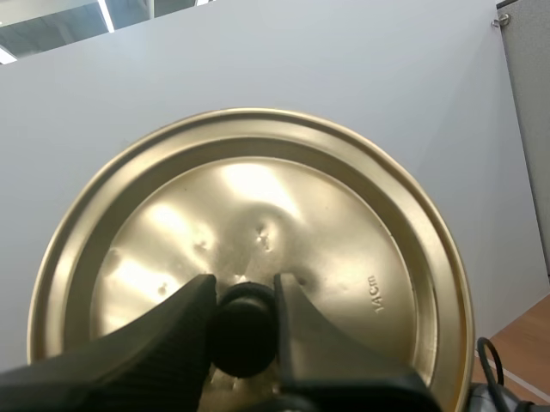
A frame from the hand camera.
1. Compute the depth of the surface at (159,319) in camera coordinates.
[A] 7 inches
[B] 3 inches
[B]
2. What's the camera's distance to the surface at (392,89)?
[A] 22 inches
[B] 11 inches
[A]
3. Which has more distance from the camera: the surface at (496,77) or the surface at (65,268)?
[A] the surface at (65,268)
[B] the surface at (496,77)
[B]
